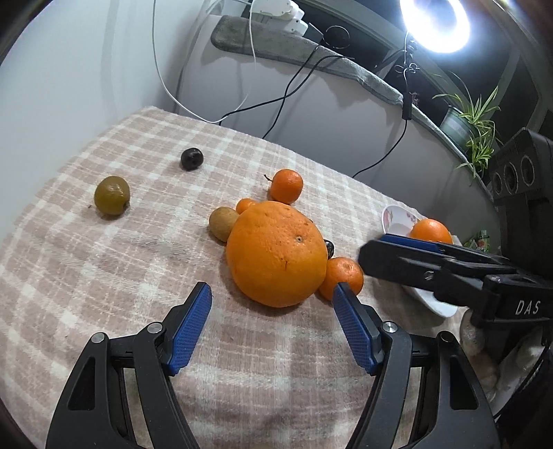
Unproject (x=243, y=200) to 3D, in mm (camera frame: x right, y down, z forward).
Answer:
(-25, -26, 186)

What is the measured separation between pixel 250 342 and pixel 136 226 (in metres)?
0.121

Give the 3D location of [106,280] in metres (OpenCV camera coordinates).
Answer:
(-0.111, 0.034, 0.107)

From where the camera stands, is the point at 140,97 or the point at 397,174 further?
the point at 397,174

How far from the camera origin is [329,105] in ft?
1.296

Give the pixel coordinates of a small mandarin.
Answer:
(341, 278)

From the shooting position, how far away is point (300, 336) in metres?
0.139

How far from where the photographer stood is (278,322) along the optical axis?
5.55 inches

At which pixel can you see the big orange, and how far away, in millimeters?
(278, 254), 121 millimeters

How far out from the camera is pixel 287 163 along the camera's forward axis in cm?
28.5

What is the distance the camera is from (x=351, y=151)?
474 millimetres

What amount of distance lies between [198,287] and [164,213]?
0.089 m

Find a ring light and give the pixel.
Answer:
(435, 24)

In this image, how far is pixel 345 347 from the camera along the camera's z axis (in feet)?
0.472

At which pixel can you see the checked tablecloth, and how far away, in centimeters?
(103,276), 10.8 centimeters

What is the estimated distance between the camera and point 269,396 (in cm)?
10.2

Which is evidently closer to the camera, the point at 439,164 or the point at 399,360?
the point at 399,360

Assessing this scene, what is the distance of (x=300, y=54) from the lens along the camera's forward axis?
31.1 centimetres

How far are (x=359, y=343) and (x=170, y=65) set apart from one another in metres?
0.485

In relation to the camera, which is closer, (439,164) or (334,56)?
(334,56)

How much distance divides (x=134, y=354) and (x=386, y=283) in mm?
240
